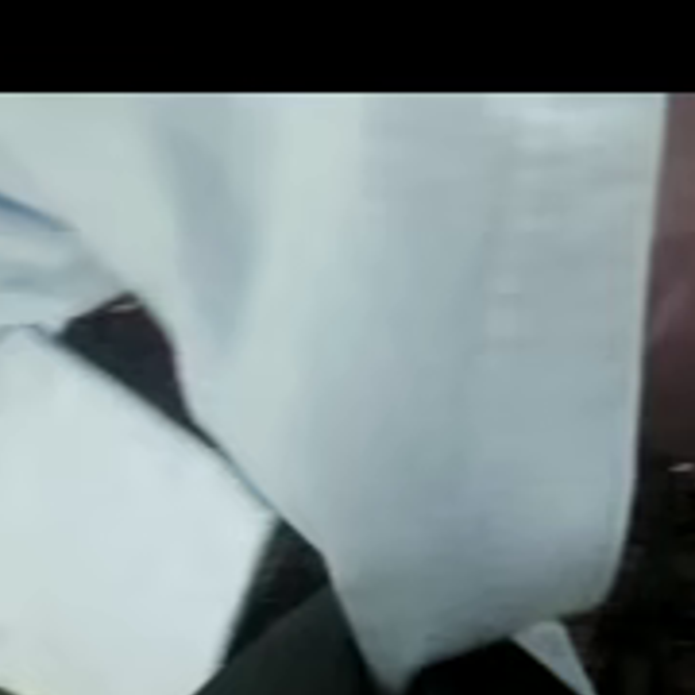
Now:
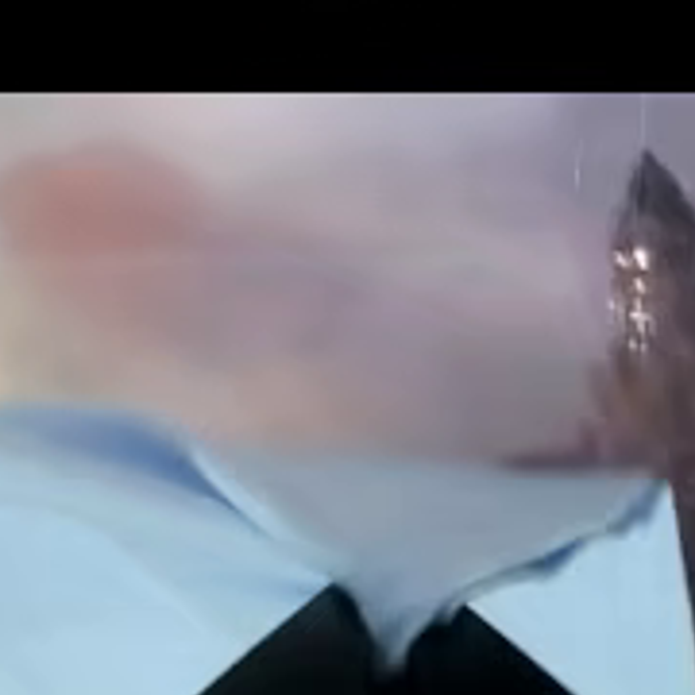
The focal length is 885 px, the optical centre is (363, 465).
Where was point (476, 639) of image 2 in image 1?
on the gripper
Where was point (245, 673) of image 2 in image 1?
on the gripper
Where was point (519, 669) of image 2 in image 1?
on the gripper
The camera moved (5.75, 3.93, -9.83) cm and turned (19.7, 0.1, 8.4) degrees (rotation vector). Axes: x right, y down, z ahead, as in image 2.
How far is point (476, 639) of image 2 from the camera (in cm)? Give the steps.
Same point in image 1: it moves with the camera, so can't triangulate
Depth ~ 12.8 cm
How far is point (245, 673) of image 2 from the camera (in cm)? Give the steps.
Same point in image 1: it moves with the camera, so can't triangulate
Depth ~ 11.1 cm
